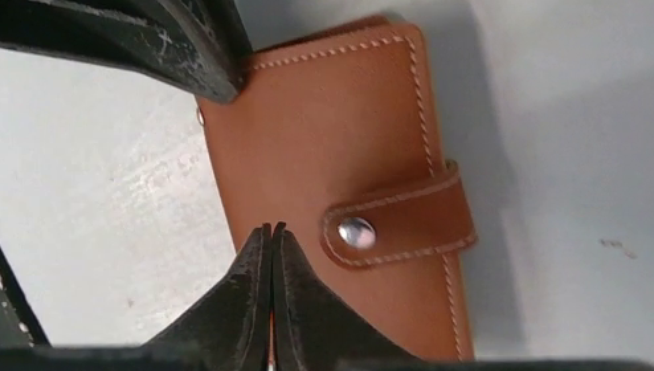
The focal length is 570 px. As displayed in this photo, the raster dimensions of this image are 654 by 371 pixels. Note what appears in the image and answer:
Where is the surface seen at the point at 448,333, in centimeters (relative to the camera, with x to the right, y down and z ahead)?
(3.3, 4.1, 16.1)

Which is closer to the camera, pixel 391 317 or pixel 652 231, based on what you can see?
pixel 652 231

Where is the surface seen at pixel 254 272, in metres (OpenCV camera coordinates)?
(-0.014, 0.017, 0.109)

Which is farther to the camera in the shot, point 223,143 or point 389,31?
point 223,143

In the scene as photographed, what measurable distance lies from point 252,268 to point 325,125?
0.197 feet

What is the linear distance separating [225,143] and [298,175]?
2.7 cm

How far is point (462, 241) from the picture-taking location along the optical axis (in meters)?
0.149

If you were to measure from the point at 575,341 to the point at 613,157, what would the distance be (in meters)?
0.053

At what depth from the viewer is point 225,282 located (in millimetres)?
103

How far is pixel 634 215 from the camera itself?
14.4 cm

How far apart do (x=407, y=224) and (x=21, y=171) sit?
205 millimetres

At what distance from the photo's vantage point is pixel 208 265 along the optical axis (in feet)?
0.731

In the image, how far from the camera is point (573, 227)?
5.99 inches

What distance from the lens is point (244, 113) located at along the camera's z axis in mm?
171

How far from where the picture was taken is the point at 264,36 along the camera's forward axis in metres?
0.177

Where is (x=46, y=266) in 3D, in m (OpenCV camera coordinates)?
(-0.144, 0.042, 0.282)

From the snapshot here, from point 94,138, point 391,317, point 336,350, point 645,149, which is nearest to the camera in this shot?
point 336,350

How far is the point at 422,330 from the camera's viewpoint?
16.3 cm

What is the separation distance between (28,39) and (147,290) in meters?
0.135

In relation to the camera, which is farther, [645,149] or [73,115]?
[73,115]

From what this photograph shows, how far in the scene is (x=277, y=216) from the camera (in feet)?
0.581

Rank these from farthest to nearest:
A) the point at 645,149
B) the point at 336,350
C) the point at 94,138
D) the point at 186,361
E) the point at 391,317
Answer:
the point at 94,138, the point at 391,317, the point at 645,149, the point at 336,350, the point at 186,361
